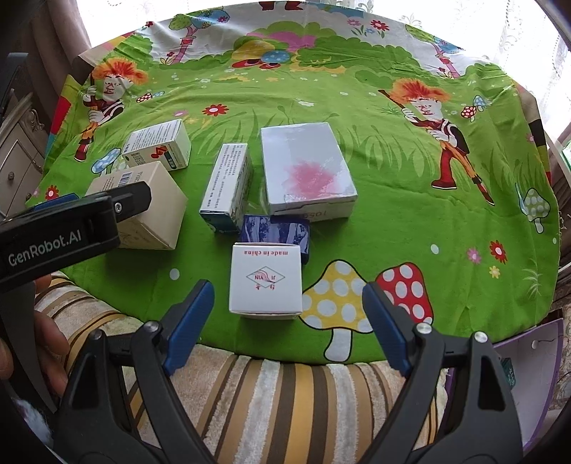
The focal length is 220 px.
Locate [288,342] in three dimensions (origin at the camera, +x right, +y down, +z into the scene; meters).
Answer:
(0.000, 0.084, 0.137)

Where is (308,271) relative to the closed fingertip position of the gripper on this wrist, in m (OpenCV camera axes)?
(0.014, 0.001, 0.033)

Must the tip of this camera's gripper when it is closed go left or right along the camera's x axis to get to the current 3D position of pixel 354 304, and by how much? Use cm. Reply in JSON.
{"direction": "right", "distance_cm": 4.8}

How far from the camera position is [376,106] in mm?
277

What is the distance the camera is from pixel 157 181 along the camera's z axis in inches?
5.30

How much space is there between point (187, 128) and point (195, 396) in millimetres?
284

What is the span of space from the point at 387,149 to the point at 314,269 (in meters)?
0.168

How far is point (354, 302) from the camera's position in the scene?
5.93 inches

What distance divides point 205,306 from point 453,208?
245mm

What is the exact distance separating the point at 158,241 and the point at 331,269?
133mm

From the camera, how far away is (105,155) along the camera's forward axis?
229 millimetres

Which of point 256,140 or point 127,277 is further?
point 256,140

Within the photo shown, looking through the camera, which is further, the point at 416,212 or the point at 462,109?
the point at 462,109

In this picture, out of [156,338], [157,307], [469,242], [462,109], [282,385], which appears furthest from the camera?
[462,109]

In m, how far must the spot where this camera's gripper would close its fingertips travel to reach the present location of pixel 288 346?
0.051

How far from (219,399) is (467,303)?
0.206 metres

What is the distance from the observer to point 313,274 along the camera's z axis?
0.529 feet

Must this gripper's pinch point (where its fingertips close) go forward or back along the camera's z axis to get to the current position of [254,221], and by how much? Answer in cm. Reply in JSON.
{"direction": "forward", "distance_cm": 2.8}

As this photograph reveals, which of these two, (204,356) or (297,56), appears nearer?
(204,356)

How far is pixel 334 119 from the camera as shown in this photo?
0.250m

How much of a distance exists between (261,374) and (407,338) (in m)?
0.088

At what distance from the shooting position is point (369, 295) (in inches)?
3.96

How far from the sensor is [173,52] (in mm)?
336

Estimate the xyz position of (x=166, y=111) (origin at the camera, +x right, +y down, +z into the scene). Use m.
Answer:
(-0.192, -0.174, 0.276)

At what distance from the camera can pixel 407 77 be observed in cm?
30.6

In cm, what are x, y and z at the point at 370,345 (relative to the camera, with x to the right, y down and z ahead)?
(5.9, 9.0, 13.4)

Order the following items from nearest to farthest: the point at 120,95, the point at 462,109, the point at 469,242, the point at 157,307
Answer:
the point at 157,307 < the point at 469,242 < the point at 462,109 < the point at 120,95
